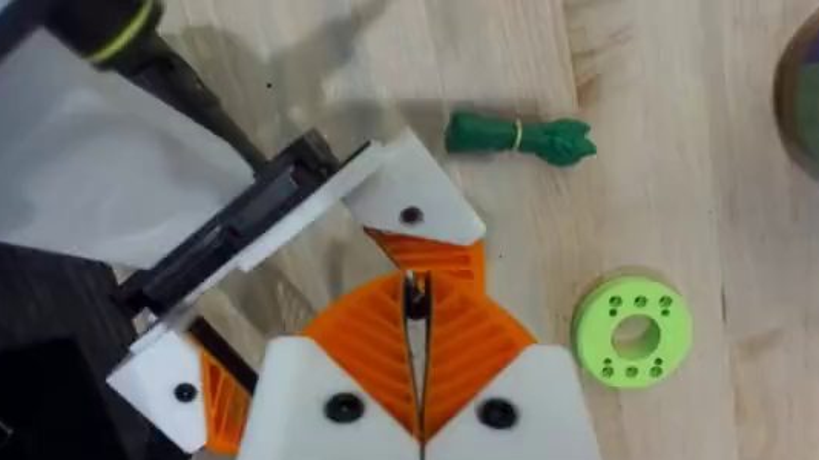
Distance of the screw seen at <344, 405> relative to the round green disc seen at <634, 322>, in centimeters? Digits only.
35.8
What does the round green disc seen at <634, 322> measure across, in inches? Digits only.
3.6
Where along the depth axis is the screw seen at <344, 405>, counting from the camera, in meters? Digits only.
0.142
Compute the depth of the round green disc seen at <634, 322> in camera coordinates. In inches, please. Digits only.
17.4
